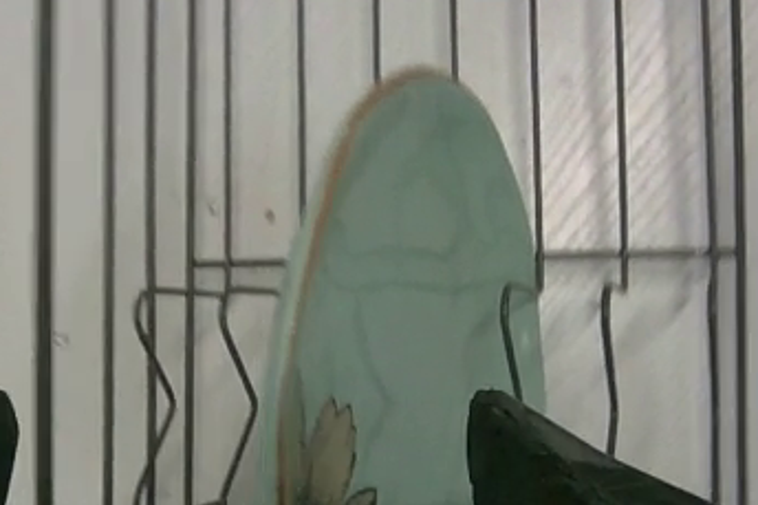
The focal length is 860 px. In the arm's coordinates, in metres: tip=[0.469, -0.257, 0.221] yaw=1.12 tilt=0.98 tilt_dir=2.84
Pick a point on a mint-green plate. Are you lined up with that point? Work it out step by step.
Mint-green plate: pixel (410, 241)
Where the gripper would land if it went straight down: (267, 404)
Offset right in the image ≈ 0.026 m
Offset up in the image ≈ 0.043 m
Image right, in the arm's axes = (cos(yaw), sin(yaw)) = (cos(1.12), sin(1.12)) = (0.436, 0.900)
Image up, in the arm's axes = (-sin(yaw), cos(yaw)) = (-0.900, 0.436)
Move = offset right × image right + offset up × image up = 0.026 × (0.436, 0.900) + 0.043 × (-0.900, 0.436) = (-0.027, 0.042) m
Target = tip + move = (0.469, -0.257) + (-0.027, 0.042) = (0.442, -0.215) m
Length of the move = √((-0.027)² + 0.042²) = 0.050 m
Lined up (within 0.02 m)? 0.050 ≥ 0.02, so no
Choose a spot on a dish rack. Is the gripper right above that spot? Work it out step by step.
Dish rack: pixel (699, 49)
Where the gripper would land if it went straight down: (267, 404)
Offset right in the image ≈ 0.131 m
Offset up in the image ≈ 0.131 m
Image right, in the arm's axes = (cos(yaw), sin(yaw)) = (cos(1.12), sin(1.12)) = (0.436, 0.900)
Image up, in the arm's axes = (-sin(yaw), cos(yaw)) = (-0.900, 0.436)
Move = offset right × image right + offset up × image up = 0.131 × (0.436, 0.900) + 0.131 × (-0.900, 0.436) = (-0.061, 0.175) m
Target = tip + move = (0.469, -0.257) + (-0.061, 0.175) = (0.408, -0.082) m
Length of the move = √((-0.061)² + 0.175²) = 0.185 m
Lined up (within 0.02 m)? 0.185 ≥ 0.02, so no
